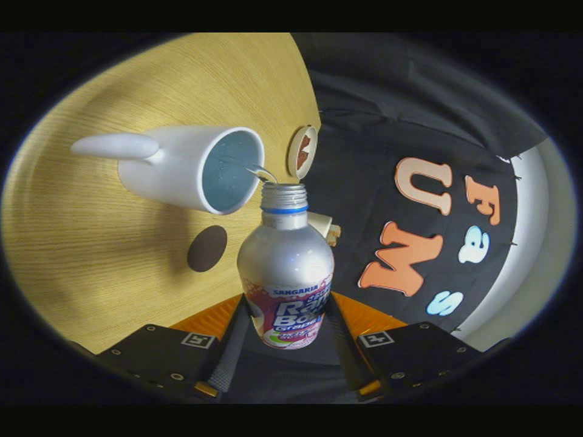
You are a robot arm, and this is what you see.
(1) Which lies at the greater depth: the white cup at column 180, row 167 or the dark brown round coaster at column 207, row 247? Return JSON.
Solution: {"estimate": "dark brown round coaster"}
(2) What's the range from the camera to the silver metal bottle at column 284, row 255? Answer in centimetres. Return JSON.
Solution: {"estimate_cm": 10.4}
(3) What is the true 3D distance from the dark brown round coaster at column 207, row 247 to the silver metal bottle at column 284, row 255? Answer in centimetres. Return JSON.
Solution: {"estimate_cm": 25.6}
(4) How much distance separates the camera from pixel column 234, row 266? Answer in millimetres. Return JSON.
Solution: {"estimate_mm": 433}
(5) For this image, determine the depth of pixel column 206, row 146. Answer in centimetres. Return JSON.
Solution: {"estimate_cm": 10.7}
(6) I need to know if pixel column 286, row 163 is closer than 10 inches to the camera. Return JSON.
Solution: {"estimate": false}
